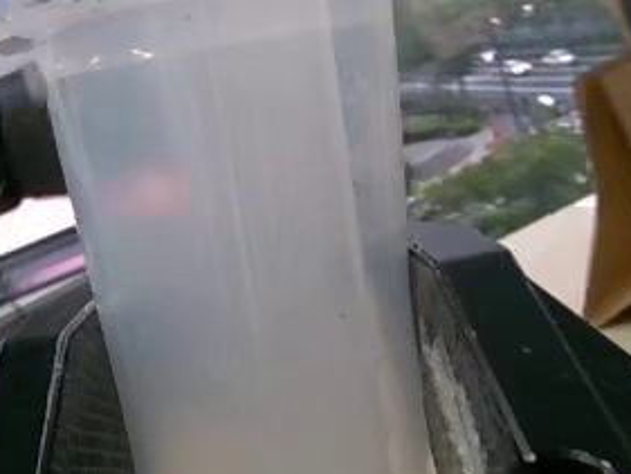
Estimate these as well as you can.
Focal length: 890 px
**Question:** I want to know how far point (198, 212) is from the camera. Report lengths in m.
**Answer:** Relative to the camera, point (198, 212) sits at a depth of 0.080 m.

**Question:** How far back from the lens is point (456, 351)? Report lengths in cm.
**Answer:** The range from the camera to point (456, 351) is 7.7 cm.

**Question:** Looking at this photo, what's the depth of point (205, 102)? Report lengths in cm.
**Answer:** The distance between the lens and point (205, 102) is 7.8 cm.

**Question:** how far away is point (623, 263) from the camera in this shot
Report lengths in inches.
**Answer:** Measured from the camera, point (623, 263) is 21.6 in away.

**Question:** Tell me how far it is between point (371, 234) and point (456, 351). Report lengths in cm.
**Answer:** The segment joining point (371, 234) and point (456, 351) has a length of 1.4 cm.

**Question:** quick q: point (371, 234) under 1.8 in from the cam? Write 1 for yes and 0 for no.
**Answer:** 0

